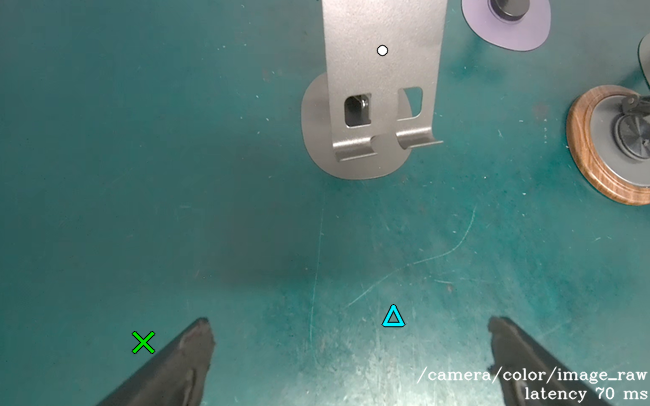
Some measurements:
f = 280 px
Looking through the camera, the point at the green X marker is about 7.0 inches away.
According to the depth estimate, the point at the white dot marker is 5.0 inches from the camera.
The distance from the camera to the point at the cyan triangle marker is 7.2 inches.
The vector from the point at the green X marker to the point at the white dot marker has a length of 7.8 inches.
